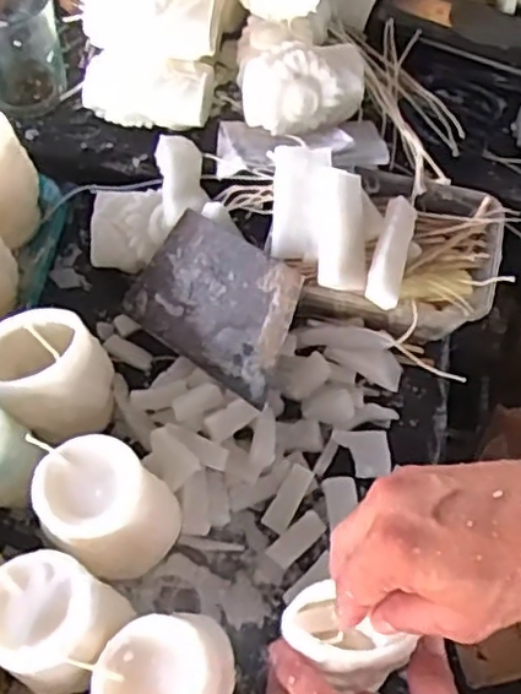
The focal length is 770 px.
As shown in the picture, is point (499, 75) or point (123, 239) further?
point (499, 75)

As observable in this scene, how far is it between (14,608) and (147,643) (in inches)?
2.92

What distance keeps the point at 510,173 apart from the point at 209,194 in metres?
0.248

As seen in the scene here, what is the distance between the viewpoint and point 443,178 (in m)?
0.582

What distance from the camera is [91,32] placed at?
59.3 centimetres

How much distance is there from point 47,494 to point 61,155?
1.004 feet

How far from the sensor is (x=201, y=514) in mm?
525

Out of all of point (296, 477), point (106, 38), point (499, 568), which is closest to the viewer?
point (499, 568)

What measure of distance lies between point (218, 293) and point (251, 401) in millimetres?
83

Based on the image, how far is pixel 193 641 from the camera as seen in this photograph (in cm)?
41.4

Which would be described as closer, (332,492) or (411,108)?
(332,492)

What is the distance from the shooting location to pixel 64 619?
412 mm

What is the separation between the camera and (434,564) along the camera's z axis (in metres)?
0.328

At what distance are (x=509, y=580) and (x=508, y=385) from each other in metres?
0.736

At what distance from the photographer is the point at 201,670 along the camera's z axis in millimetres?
411

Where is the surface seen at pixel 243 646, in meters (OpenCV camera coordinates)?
(-0.011, 0.198, 0.508)

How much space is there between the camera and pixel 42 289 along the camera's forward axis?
1.953 feet

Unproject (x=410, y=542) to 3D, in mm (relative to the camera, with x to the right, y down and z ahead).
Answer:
(65, 85, 333)

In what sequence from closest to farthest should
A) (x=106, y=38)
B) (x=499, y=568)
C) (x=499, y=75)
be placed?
(x=499, y=568) → (x=106, y=38) → (x=499, y=75)

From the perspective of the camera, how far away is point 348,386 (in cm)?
57.2

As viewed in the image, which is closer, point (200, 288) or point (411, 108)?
point (200, 288)

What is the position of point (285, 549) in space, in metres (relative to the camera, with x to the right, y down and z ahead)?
(0.017, 0.138, 0.521)

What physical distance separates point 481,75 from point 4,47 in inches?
15.55
